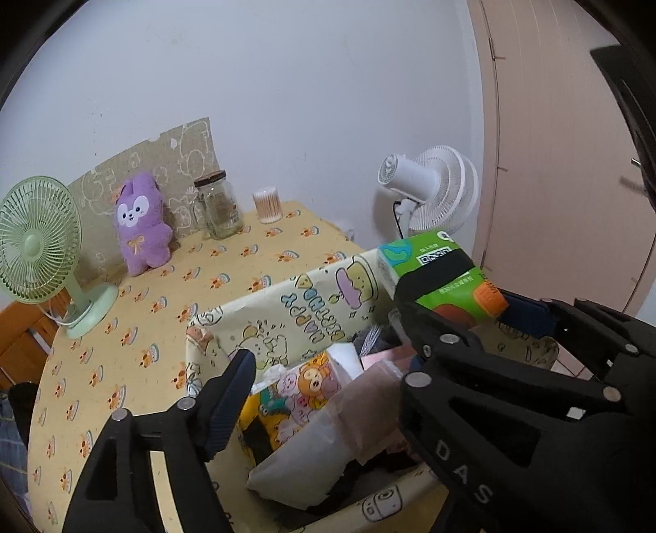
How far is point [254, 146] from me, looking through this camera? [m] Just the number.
0.54
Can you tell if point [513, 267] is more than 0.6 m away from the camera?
yep
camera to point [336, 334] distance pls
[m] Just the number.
0.21
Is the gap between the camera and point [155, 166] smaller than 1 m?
yep
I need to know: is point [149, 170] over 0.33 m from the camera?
yep
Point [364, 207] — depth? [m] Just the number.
0.79
